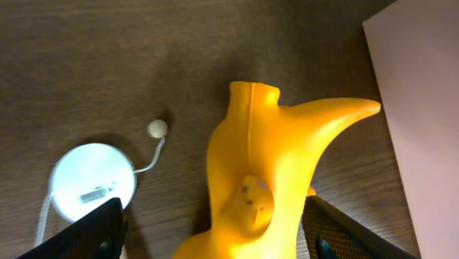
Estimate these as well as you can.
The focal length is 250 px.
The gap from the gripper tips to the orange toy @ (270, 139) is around 4 cm.
